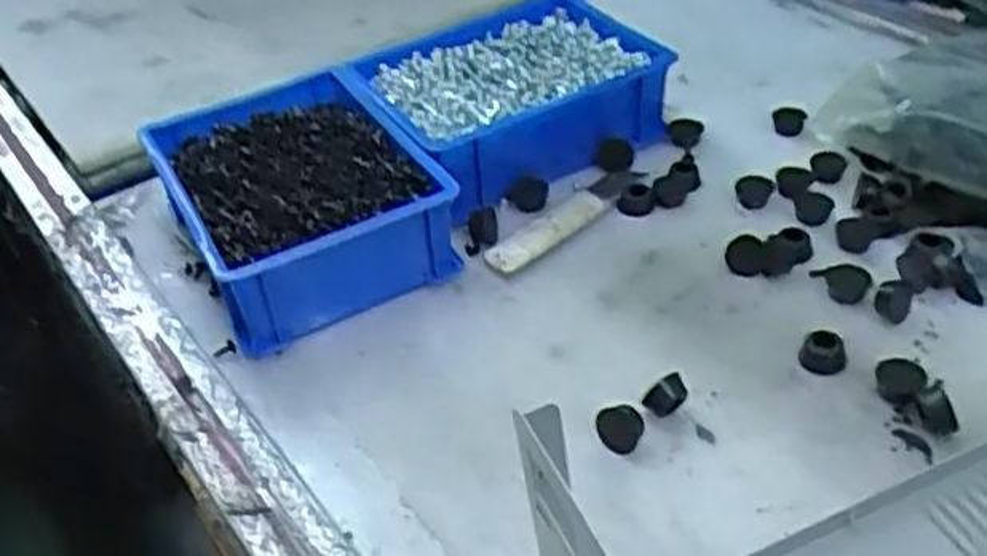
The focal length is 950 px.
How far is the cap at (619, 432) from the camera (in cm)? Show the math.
Opposite edges: (621, 404), (621, 455)
Real size ≈ 2.5 cm
Size in pixels = 455 − 404 = 51 px
Depth = focal length × real size ÷ size in pixels = 950 × 2.5 ÷ 51 = 46.6 cm
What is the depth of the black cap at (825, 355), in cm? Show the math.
Opposite edges: (798, 353), (846, 354)
Real size ≈ 2.5 cm
Size in pixels = √((846 − 798)² + (354 − 353)²) = 48 px
Depth = focal length × real size ÷ size in pixels = 950 × 2.5 ÷ 48 = 49.5 cm
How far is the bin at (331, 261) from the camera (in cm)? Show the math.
Opposite edges: (207, 268), (446, 169)
Real size ≈ 16.6 cm
Size in pixels = √((446 − 207)² + (268 − 169)²) = 259 px
Depth = focal length × real size ÷ size in pixels = 950 × 16.6 ÷ 259 = 60.9 cm
